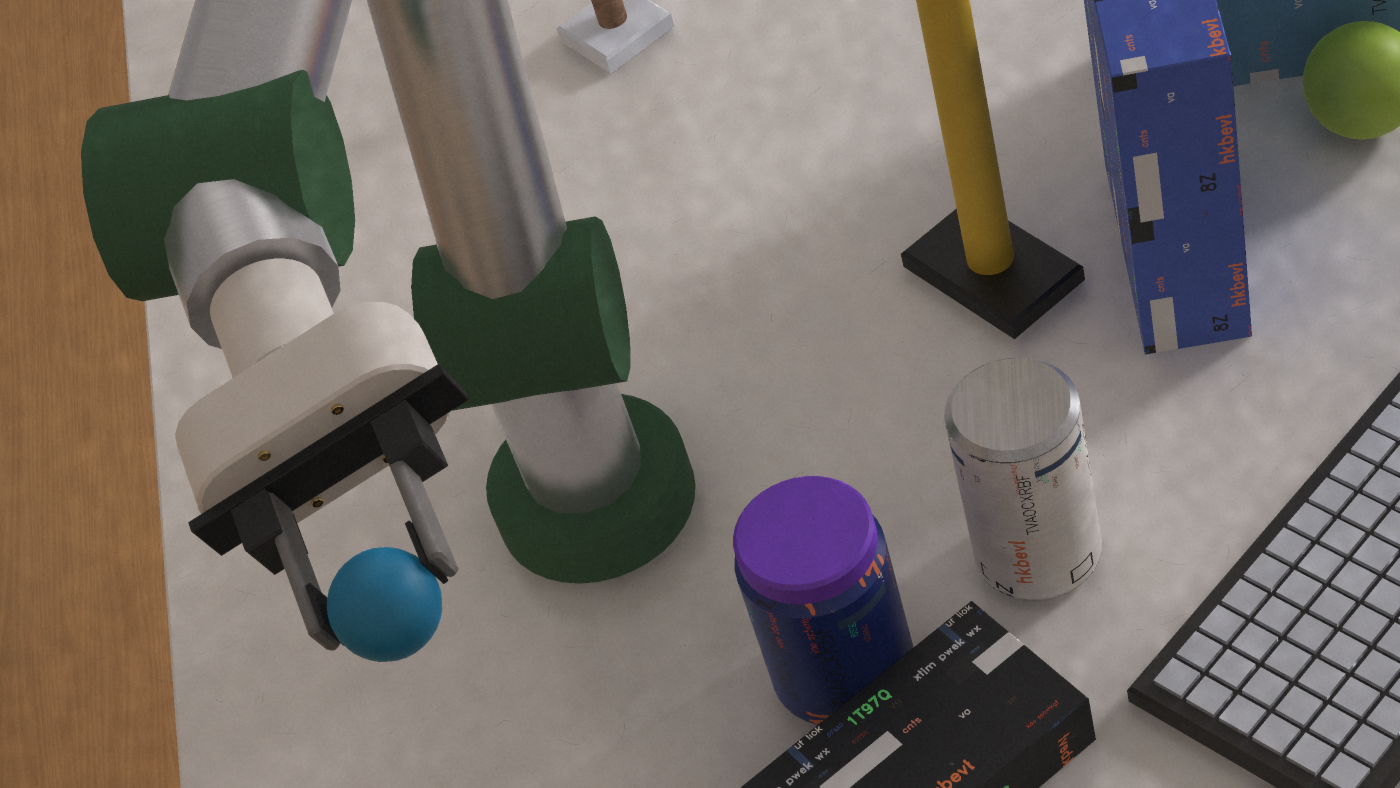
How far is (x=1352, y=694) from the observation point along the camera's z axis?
1.208 m

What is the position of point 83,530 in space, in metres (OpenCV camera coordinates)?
(-0.658, 0.146, 2.708)

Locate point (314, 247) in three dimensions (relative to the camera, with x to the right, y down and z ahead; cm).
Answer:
(-15.8, -6.0, 104.2)

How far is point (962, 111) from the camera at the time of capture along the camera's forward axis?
4.394ft

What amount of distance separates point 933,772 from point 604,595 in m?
0.238

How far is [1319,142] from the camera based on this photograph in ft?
4.812

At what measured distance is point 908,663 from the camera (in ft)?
4.093

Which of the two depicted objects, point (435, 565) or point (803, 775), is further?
point (803, 775)

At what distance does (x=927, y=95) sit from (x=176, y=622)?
55.2 centimetres

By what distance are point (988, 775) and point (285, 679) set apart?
1.318 ft

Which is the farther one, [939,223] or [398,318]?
[939,223]

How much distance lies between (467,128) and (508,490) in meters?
0.250

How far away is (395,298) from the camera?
154.6 centimetres

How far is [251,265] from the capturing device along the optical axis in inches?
40.57

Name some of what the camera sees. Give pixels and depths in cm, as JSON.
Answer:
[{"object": "can", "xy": [1024, 477], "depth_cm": 122.1}, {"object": "box", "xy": [1173, 166], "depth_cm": 128.4}]

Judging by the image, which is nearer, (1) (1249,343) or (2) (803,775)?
(2) (803,775)

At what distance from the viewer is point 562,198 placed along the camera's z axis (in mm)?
1572

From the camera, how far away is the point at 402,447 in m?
0.967
